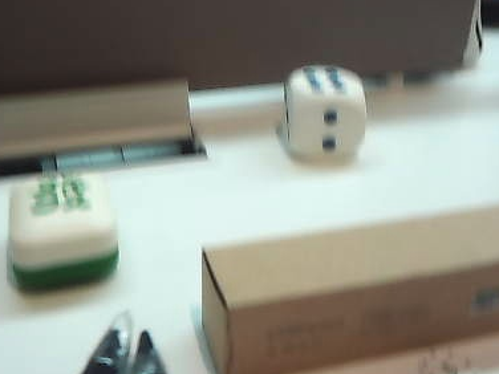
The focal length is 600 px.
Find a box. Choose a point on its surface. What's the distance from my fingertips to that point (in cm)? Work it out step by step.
Where the fingertips would meet: at (126, 355), depth: about 9.5 cm
Box: at (386, 285), depth: about 40.2 cm
Forward = object depth - fingertip depth = 40.2 - 9.5 = 30.7 cm
Right of the fingertips: about 14.3 cm
Down from the fingertips: about 7.6 cm
Total distance = sqrt(forward^2 + right^2 + down^2) = sqrt(30.7^2 + 14.3^2 + 7.6^2) = 34.7 cm
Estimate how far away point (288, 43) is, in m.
0.799
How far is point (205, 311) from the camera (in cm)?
43.6
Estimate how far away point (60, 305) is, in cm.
47.6
